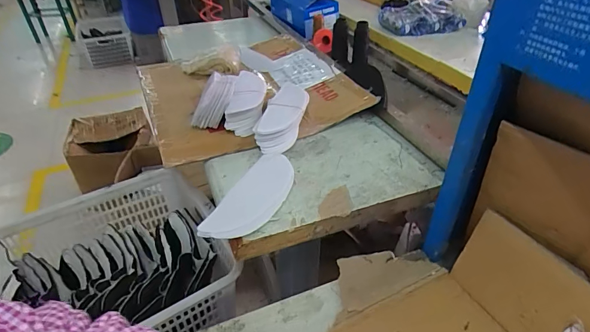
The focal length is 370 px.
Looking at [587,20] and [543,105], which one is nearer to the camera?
[587,20]

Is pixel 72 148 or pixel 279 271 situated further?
pixel 72 148

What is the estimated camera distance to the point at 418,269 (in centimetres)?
56.0

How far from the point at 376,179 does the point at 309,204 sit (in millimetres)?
142

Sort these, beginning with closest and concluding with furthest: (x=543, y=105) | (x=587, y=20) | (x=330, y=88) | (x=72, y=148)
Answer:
1. (x=587, y=20)
2. (x=543, y=105)
3. (x=330, y=88)
4. (x=72, y=148)

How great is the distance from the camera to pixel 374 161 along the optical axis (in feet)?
2.364

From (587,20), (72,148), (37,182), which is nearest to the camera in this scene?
(587,20)

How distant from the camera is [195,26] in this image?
1429 millimetres

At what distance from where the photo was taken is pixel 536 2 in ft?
1.109

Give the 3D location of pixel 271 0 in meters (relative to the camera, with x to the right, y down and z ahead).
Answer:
(-0.093, -0.671, 1.501)

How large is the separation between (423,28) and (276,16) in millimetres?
653

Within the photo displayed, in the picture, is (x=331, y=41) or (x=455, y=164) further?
(x=331, y=41)

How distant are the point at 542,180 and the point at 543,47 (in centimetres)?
16.8

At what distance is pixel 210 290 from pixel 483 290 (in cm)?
43.9

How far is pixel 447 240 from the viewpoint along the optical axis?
1.874 feet

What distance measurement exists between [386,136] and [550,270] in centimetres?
41.5

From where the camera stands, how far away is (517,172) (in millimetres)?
454

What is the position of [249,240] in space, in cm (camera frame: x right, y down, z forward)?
(-6.9, 11.2, 55.7)

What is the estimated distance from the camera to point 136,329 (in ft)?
1.088

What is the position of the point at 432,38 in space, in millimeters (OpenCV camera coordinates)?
(384, -354, 1030)

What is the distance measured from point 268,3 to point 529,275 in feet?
4.631

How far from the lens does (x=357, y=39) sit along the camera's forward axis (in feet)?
3.625

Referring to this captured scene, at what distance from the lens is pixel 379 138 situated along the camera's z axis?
0.782m
